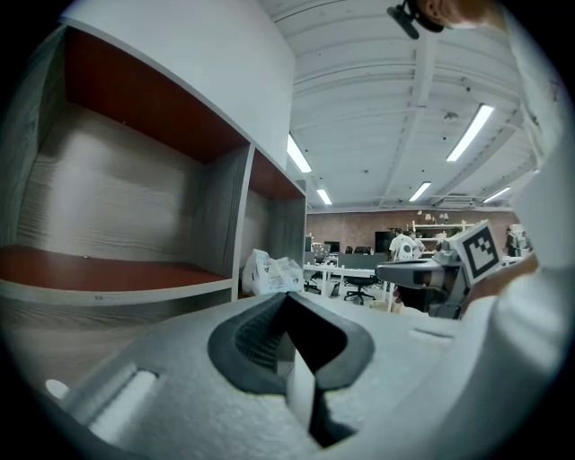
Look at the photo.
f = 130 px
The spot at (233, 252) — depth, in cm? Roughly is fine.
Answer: 17
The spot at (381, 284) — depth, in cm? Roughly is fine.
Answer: 324
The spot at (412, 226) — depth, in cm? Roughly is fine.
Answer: 363
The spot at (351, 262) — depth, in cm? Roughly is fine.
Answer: 210
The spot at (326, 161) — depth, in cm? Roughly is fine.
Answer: 264
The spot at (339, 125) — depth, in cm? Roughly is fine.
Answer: 168
